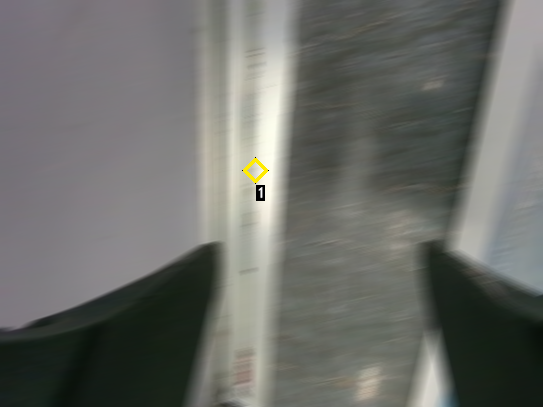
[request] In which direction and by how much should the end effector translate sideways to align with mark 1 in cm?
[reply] Taken left-right from the claw, mark 1 is located 4 centimetres to the left.
